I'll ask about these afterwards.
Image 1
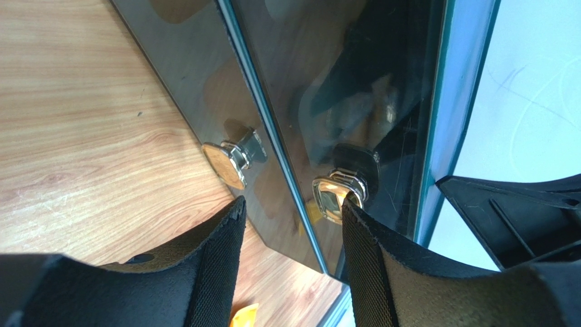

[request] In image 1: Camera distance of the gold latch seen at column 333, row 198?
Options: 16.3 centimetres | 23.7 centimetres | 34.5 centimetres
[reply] 16.3 centimetres
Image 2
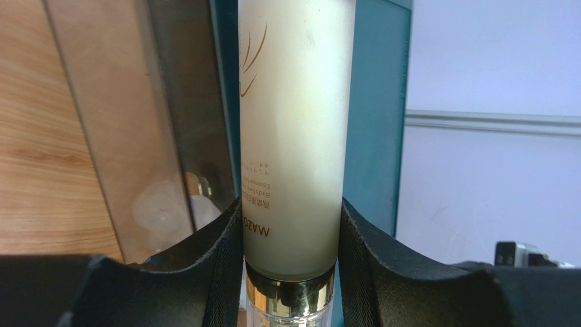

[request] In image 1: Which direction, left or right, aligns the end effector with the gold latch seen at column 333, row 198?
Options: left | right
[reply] right
